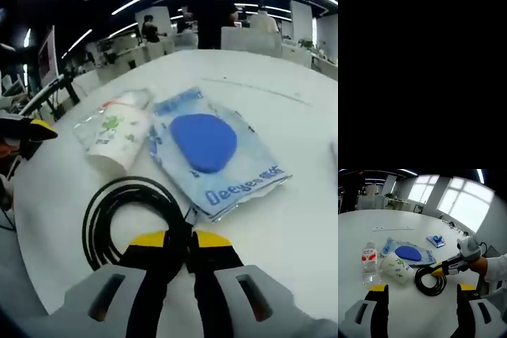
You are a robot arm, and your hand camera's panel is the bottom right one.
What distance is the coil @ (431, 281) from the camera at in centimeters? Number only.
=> 24.9
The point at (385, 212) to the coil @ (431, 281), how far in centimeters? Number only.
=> 80.3
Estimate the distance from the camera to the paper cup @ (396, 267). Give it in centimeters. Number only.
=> 17.4
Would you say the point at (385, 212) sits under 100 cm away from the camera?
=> yes
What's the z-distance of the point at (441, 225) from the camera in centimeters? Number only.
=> 105.5
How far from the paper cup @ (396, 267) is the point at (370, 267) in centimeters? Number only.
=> 6.8
